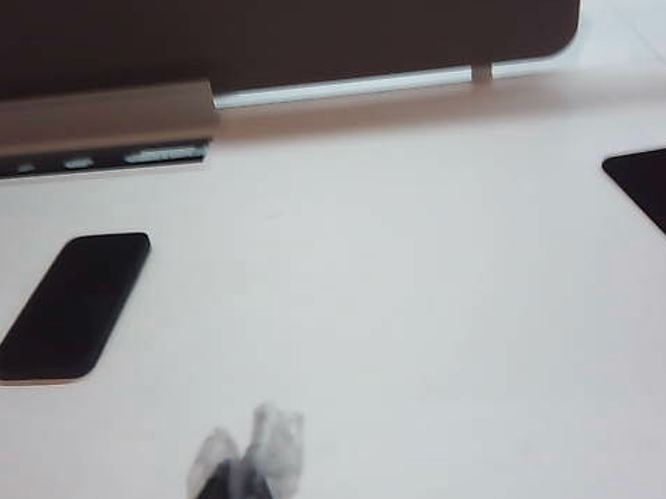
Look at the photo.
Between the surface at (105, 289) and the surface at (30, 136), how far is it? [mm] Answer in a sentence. It's about 378 millimetres.
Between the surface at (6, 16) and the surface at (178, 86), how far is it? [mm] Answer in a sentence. It's about 217 millimetres.
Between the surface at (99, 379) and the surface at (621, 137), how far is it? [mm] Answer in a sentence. It's about 517 millimetres.
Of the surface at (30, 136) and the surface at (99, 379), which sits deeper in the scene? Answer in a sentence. The surface at (30, 136) is further.
